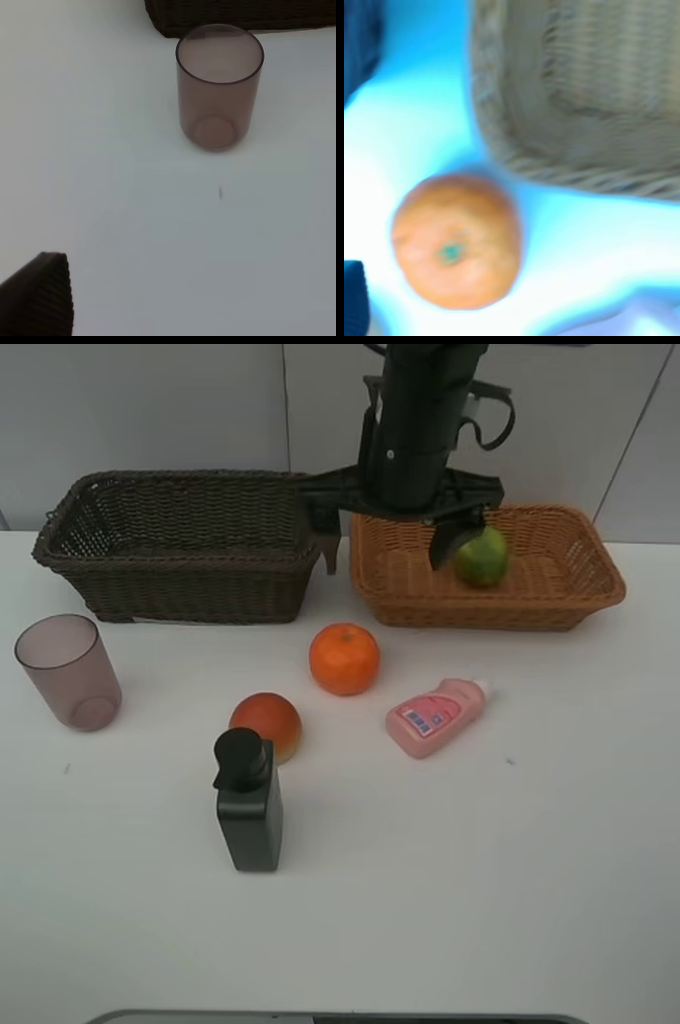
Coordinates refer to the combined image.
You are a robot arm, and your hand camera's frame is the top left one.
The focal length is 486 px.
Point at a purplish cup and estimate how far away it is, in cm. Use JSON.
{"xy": [218, 86], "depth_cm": 35.2}
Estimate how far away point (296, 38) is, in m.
0.533
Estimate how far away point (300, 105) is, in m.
0.474
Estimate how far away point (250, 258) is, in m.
0.374
